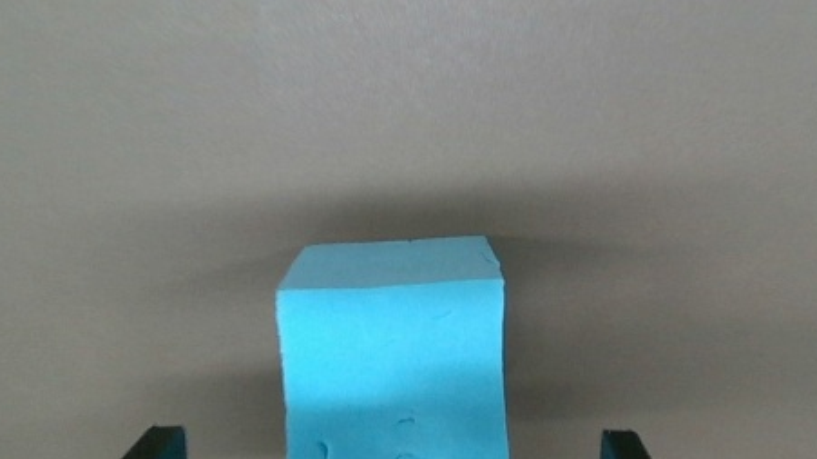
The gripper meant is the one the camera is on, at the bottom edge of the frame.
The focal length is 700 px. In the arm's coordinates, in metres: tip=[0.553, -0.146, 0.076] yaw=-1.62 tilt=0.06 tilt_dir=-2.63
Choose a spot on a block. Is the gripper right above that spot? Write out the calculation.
Block: pixel (395, 363)
Where the gripper would land: (399, 402)
Error right in the image ≈ -0.001 m
Error up in the image ≈ 0.011 m
Image right, in the arm's axes = (cos(yaw), sin(yaw)) = (cos(-1.62), sin(-1.62)) = (-0.049, -0.999)
Image up, in the arm's axes = (-sin(yaw), cos(yaw)) = (0.999, -0.049)
Move = error right × image right + error up × image up = -0.001 × (-0.049, -0.999) + 0.011 × (0.999, -0.049) = (0.011, 0.000) m
New position = tip + move = (0.553, -0.146) + (0.011, 0.000) = (0.564, -0.146) m
Length of the move = √(0.011² + 0.000²) = 0.011 m
Lined up (within 0.02 m)? 0.011 < 0.02, so yes
